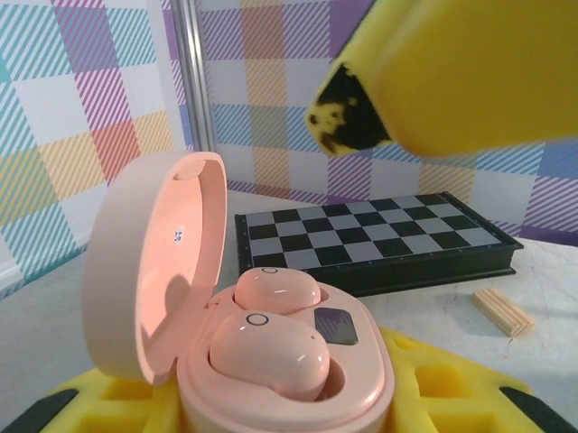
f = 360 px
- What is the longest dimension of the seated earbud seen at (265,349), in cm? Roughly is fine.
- approx. 2 centimetres
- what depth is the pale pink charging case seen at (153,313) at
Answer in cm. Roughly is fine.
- approx. 7 centimetres
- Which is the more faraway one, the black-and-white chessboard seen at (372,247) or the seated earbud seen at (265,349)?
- the black-and-white chessboard
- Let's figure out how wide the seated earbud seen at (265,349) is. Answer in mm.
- approx. 12 millimetres
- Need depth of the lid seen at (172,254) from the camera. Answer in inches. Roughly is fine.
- approx. 3 inches
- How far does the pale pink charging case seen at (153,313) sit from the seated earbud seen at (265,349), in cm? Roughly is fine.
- approx. 3 centimetres
